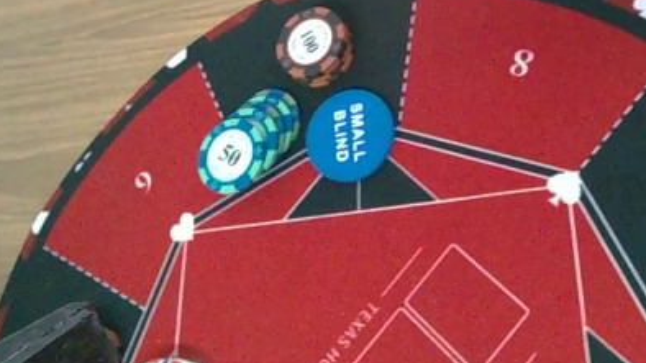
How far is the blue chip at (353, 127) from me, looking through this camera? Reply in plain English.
It's 0.327 m away.
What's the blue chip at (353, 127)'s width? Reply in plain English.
Maybe 0.047 m.
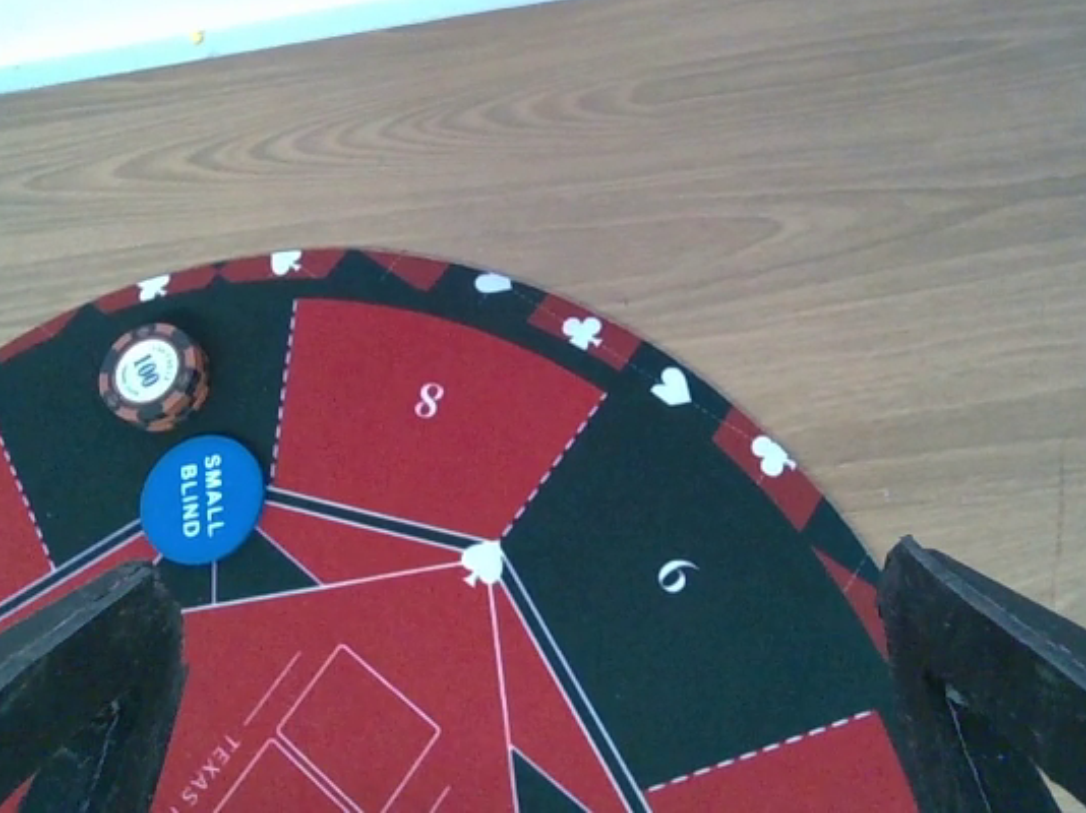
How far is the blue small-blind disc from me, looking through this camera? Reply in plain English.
It's 0.300 m away.
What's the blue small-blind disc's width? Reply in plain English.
Maybe 0.048 m.
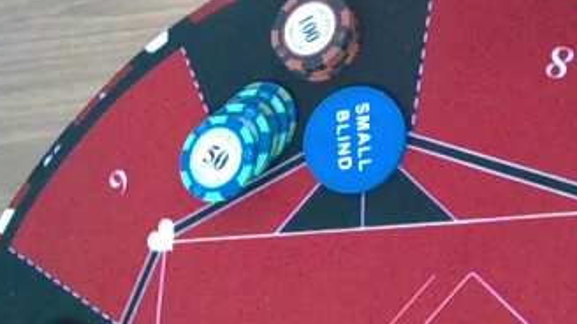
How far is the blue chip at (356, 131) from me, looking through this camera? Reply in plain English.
It's 0.303 m away.
